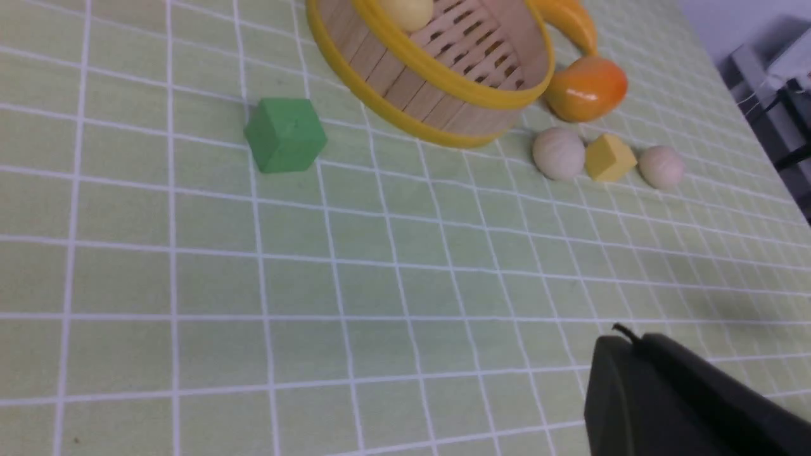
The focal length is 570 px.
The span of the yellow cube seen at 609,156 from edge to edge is 4.6 cm.
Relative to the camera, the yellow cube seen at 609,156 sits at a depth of 57.6 cm.
